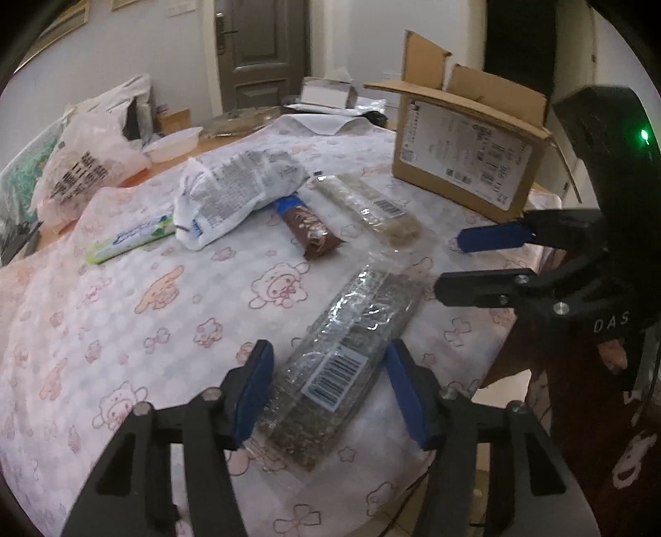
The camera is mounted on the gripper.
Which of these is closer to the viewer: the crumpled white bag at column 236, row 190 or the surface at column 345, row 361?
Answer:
It looks like the surface at column 345, row 361 is nearer.
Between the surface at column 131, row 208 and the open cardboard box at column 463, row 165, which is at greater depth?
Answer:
My answer is the surface at column 131, row 208.
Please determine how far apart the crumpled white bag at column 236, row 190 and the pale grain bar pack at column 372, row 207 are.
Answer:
About 4.7 inches.
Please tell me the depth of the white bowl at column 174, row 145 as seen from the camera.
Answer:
The depth is 14.5 inches.
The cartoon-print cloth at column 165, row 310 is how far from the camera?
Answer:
I'd estimate 5.8 inches.
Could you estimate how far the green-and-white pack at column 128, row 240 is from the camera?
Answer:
The depth is 7.5 inches.
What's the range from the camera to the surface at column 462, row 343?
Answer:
5.1 inches or so.
